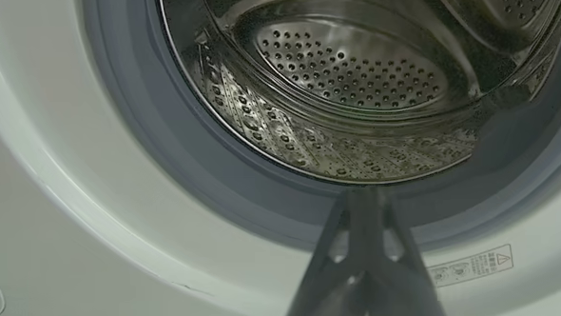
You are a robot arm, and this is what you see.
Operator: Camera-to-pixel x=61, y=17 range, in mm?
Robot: 332
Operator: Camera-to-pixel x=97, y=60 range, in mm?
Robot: 342
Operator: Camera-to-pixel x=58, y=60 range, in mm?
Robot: 349
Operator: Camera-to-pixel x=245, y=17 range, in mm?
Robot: 705
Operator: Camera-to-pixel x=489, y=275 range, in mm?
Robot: 362
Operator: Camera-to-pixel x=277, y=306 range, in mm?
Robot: 422
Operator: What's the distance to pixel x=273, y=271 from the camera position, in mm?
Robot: 413
